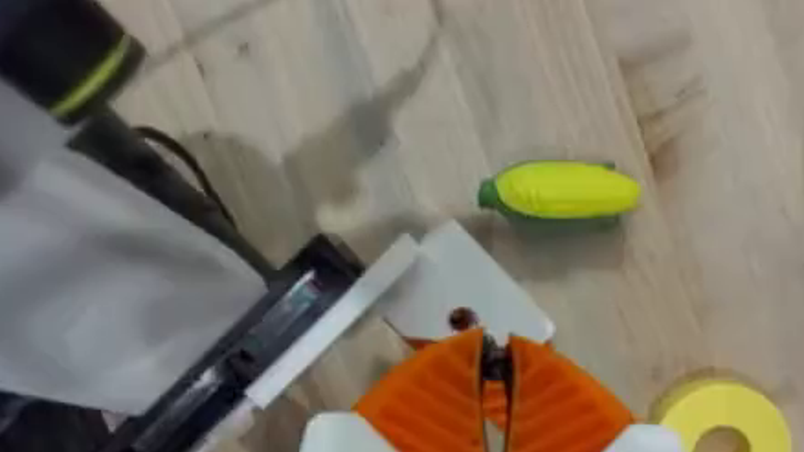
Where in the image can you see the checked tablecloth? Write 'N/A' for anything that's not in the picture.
N/A

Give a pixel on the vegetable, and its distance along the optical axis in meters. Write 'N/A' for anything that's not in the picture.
(560,192), 0.366m

